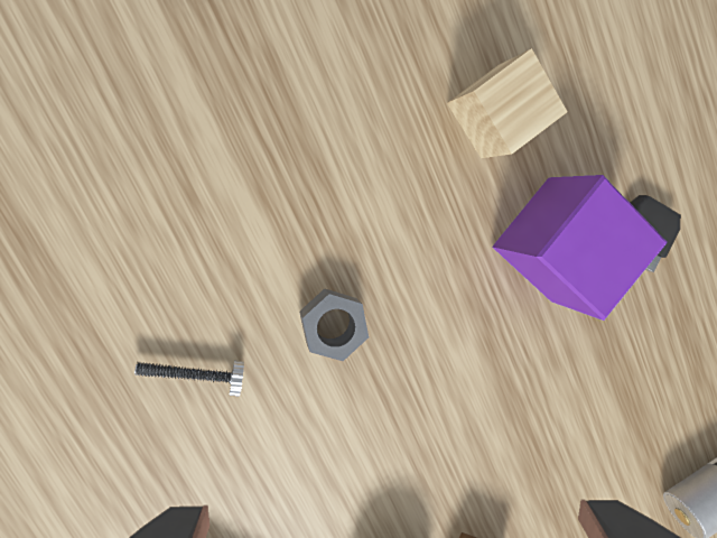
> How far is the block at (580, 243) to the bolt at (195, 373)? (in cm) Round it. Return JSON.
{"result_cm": 16}
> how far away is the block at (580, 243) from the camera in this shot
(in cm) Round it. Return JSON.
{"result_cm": 21}
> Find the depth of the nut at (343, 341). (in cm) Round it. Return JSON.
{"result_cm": 23}
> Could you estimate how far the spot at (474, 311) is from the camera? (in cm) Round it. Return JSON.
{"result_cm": 25}
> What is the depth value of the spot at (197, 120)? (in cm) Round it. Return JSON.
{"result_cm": 22}
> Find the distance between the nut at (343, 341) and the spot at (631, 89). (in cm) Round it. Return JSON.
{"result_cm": 18}
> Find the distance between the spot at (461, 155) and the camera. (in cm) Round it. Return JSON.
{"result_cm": 24}
